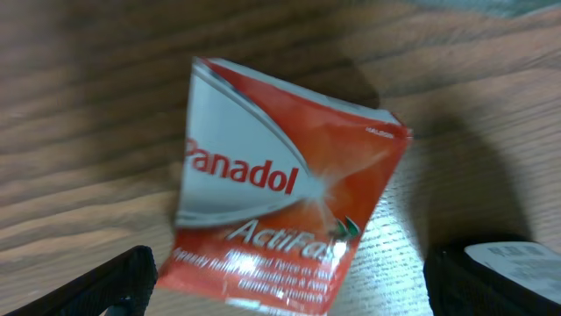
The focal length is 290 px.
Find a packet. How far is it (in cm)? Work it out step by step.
Position in the image: (293, 152)
Edges: (183, 171), (369, 217)
Size in pixels = √((369 − 183)² + (217 − 171)²) = 192 px
Real size ≈ 6.2 cm
Distance from the camera = focal length × real size ÷ size in pixels = 290 × 6.2 ÷ 192 = 9.4 cm
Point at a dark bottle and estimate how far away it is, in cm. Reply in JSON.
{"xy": [493, 275], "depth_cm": 7.0}
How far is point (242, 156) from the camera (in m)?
0.086
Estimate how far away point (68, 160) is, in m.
0.126
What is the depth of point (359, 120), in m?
0.088
